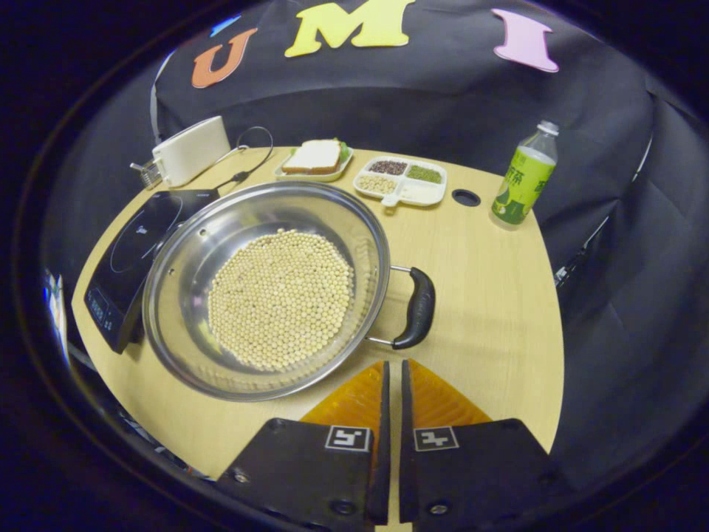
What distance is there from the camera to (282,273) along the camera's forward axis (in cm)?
27.0

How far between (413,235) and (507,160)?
1.581ft

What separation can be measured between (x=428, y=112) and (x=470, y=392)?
0.681m

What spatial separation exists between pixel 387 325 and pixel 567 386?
725 millimetres

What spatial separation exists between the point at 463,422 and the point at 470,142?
69.2 cm

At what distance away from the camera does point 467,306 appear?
0.249 meters

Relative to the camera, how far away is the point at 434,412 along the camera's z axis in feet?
0.263

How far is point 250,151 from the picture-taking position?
0.612 meters

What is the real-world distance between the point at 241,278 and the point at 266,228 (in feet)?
0.264

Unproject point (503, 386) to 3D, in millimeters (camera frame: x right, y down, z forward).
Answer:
(147, 142, 180)

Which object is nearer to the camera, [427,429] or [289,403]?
[427,429]

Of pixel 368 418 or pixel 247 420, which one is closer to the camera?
pixel 368 418

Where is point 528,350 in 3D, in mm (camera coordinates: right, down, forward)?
(193, 110, 201)

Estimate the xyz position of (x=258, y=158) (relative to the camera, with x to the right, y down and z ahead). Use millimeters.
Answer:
(-276, -330, 559)

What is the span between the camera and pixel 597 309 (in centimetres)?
42.5

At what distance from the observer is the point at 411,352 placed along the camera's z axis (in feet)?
0.721

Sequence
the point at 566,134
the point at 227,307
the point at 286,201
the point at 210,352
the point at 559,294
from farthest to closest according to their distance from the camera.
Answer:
the point at 559,294
the point at 566,134
the point at 286,201
the point at 227,307
the point at 210,352

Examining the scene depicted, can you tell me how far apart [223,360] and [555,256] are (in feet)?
3.380

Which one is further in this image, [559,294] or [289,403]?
[559,294]

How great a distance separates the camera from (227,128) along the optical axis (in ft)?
2.118

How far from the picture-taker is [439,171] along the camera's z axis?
1.432 feet

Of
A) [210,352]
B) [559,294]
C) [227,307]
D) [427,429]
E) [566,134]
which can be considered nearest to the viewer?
[427,429]

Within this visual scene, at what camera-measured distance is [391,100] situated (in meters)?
0.488
